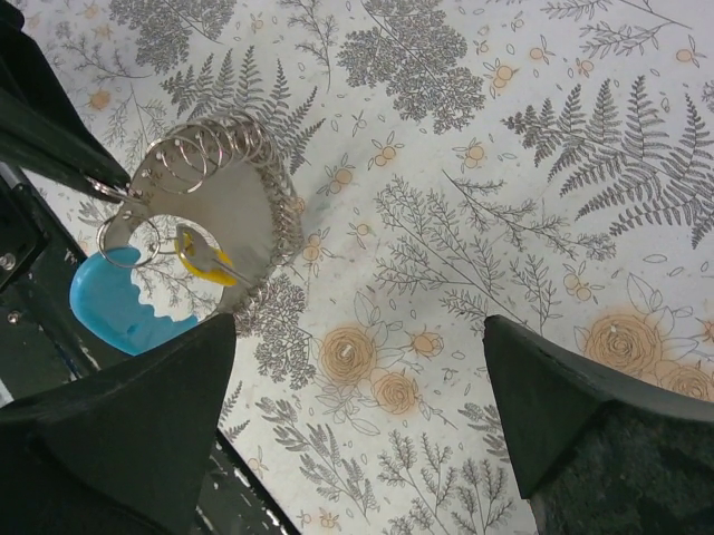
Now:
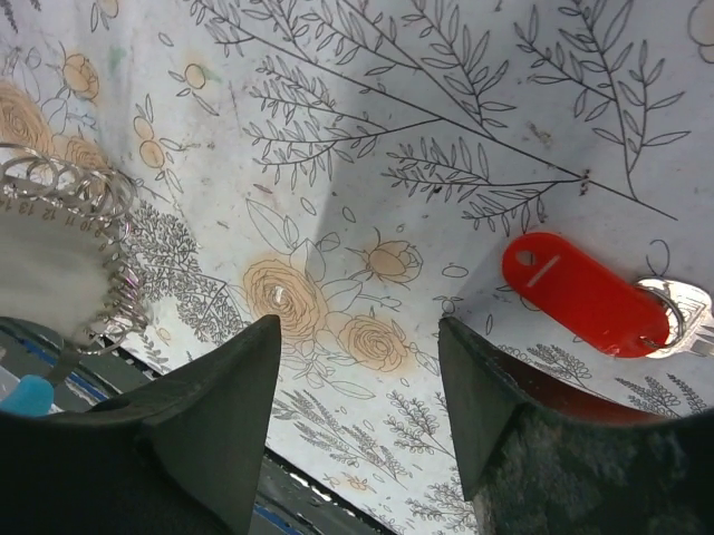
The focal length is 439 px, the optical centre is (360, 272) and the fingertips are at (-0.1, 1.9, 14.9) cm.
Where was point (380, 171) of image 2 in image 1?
[438, 297]
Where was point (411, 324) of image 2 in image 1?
[424, 383]
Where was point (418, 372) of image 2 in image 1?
[417, 417]
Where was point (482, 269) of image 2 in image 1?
[472, 356]
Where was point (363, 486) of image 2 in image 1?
[331, 523]
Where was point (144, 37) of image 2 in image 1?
[345, 206]
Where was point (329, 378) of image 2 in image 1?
[352, 416]
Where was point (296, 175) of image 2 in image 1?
[393, 287]
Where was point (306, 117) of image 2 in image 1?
[412, 264]
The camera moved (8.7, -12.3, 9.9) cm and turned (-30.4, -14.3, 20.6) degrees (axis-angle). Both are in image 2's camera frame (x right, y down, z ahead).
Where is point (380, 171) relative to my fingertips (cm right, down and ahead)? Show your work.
Match in image 1: (438, 297)
Lens distortion: small
Without the rotation = (438, 297) rotated by (30.4, 14.3, -20.6) degrees = (536, -20)
Parallax in y = -20 - 171 = -191 px
Pixels from centre = -20 - 272 = -292 px
Depth = (focal length * move down - pixels from centre * move ahead) / parallax = (439 * (-12.3) - (-292) * 9.9) / (-191) = (-5399.7 - (-2890.8)) / (-191) = -2508.9 / (-191) = 13.1 cm
Right of the camera = (x - centre x) * depth / focal length = (380 - 360) * 13.1 / 439 = 0.6 cm
Down from the camera = (y - centre y) * depth / focal length = (171 - 272) * 13.1 / 439 = -3.0 cm
Offset = (right, down, depth) - fingertips = (0.6, -3.0, 13.1) - (-0.1, 1.9, 14.9) = (0.7, -4.9, -1.8) cm
Would the fingertips close on that exact spot? no
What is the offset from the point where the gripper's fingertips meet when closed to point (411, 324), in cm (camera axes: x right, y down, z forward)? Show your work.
Match in image 1: (424, 383)
Lens distortion: small
Without the rotation = (424, 383) rotated by (30.4, 14.3, -20.6) degrees = (541, 92)
Parallax in y = 92 - 324 = -232 px
Pixels from centre = 92 - 272 = -180 px
Depth = (focal length * move down - pixels from centre * move ahead) / parallax = (439 * (-12.3) - (-180) * 9.9) / (-232) = (-5399.7 - (-1782)) / (-232) = -3617.7 / (-232) = 15.6 cm
Right of the camera = (x - centre x) * depth / focal length = (411 - 360) * 15.6 / 439 = 1.8 cm
Down from the camera = (y - centre y) * depth / focal length = (324 - 272) * 15.6 / 439 = 1.8 cm
Offset = (right, down, depth) - fingertips = (1.8, 1.8, 15.6) - (-0.1, 1.9, 14.9) = (1.9, -0.1, 0.7) cm
Would the fingertips close on that exact spot? yes
